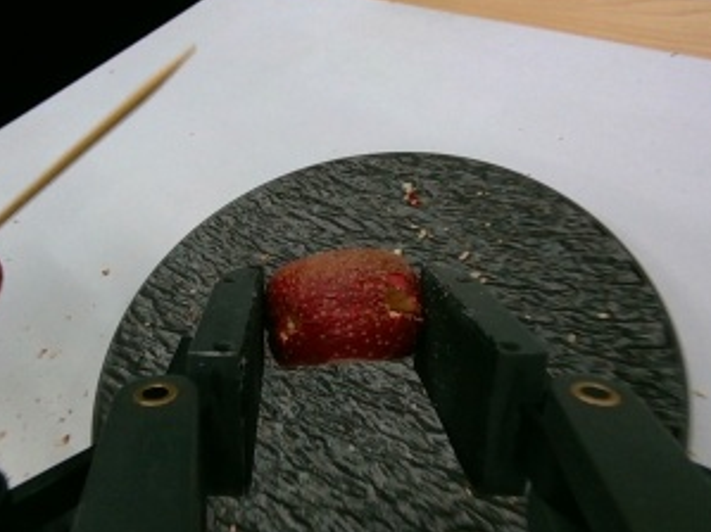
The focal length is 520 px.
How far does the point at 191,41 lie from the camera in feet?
1.44

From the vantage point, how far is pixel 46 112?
1.371 ft

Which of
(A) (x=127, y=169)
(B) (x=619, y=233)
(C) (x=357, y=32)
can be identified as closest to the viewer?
(B) (x=619, y=233)

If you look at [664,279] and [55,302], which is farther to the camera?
[55,302]

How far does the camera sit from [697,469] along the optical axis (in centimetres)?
5.7

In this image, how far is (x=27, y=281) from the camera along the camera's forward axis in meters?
0.28

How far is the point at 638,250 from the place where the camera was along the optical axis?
220 mm

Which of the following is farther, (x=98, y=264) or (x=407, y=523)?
(x=98, y=264)

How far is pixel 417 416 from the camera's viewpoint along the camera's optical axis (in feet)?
0.60

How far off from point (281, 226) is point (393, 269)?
149mm

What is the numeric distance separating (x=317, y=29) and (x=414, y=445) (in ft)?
1.09

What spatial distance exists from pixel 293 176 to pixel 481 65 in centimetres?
14.6

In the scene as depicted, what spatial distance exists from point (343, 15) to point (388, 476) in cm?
35.4

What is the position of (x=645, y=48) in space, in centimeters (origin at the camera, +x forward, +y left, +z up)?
(29.7, -15.6, 11.8)

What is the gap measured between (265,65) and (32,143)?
20.0 cm

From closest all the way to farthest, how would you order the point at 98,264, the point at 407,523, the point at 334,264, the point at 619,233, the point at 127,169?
the point at 334,264
the point at 407,523
the point at 619,233
the point at 98,264
the point at 127,169

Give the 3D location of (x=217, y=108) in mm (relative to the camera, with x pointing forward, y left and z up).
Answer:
(359, 98, 113)

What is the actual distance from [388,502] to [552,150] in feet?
0.61

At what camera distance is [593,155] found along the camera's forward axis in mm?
256

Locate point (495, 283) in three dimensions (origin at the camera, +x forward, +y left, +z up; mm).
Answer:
(208, -54, -7)

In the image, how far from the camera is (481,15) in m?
0.39

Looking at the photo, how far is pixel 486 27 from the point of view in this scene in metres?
0.35

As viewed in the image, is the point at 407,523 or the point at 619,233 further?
the point at 619,233
